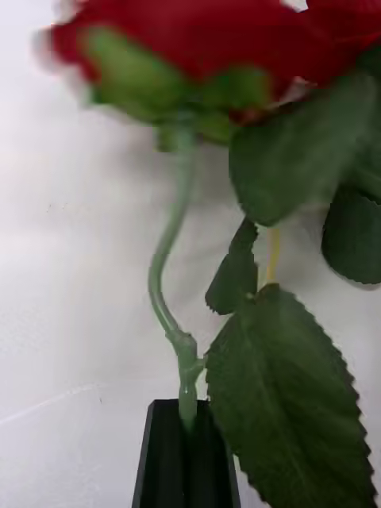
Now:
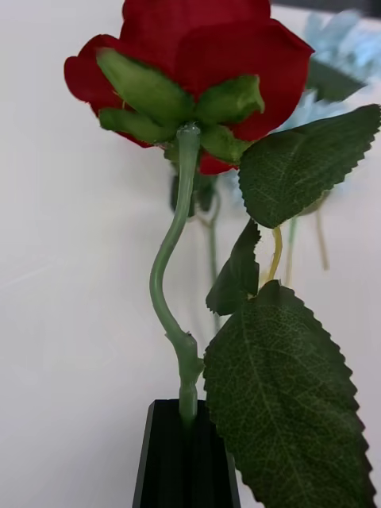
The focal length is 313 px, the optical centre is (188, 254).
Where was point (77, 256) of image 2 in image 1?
[122, 378]
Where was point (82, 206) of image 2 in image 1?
[138, 265]
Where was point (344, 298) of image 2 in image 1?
out of view
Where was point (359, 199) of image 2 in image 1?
out of view
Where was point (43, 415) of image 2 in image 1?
out of view
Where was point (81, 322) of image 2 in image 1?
out of view
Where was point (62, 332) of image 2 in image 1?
out of view
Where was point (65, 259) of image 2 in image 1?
[96, 385]
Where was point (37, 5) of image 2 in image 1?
out of view
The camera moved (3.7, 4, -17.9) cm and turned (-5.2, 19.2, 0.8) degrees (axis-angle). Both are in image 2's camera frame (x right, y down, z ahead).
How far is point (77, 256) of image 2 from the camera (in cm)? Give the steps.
In image 1: (122, 378)
Lens distortion: small
Without the rotation = (122, 378) rotated by (5.2, -19.2, -0.8) degrees = (6, 362)
Shift in y = 362 - 256 = 106 px
Pixels from centre = 362 - 254 = 108 px
Depth = (focal length × move down - pixels from centre × move ahead) / shift = (313 × 4 - 108 × (-17.9)) / 106 = (1252 - (-1933.2)) / 106 = 3185.2 / 106 = 30.0 cm
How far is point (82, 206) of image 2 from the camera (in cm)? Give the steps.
In image 1: (138, 265)
Lens distortion: small
Without the rotation = (138, 265) rotated by (5.2, -19.2, -0.8) degrees = (19, 237)
Shift in x = 19 - 82 = -63 px
Pixels from centre = 19 - 188 = -169 px
Depth = (focal length × move right - pixels from centre × move ahead) / shift = (313 × 3.7 - (-169) × (-17.9)) / (-63) = (1158.1 - 3025.1) / (-63) = -1867 / (-63) = 29.6 cm
